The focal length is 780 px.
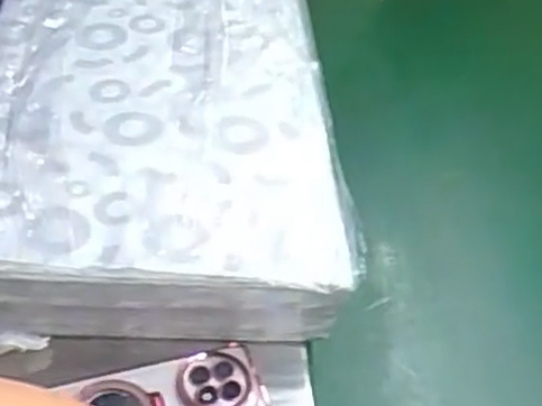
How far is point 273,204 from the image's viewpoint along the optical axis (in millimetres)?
597

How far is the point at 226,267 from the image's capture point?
1.777ft

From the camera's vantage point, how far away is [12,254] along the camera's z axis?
52.9cm

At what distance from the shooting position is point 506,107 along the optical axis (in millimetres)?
1017

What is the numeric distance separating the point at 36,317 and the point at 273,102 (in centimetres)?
27.6

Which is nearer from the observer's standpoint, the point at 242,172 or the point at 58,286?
the point at 58,286

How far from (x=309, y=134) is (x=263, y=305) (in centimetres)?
16.9

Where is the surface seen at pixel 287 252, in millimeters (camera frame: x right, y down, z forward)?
(11, 35, 558)

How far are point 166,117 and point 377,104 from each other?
47.3 cm

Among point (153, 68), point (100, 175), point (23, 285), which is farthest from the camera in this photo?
point (153, 68)

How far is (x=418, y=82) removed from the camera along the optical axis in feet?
3.541

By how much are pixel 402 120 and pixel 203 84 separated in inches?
16.24

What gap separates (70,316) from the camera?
550 millimetres

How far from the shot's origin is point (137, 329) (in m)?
0.561

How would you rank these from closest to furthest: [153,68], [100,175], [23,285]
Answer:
[23,285]
[100,175]
[153,68]

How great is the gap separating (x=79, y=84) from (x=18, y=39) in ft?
0.327

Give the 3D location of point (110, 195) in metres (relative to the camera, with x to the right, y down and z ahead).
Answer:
(-0.121, -0.006, 0.579)

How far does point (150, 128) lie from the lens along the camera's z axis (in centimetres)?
64.3

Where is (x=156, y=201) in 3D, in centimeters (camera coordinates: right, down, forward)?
(-8.6, -0.1, 58.3)

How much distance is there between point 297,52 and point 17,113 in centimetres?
25.4

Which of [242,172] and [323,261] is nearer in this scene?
[323,261]

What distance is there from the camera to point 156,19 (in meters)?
0.767
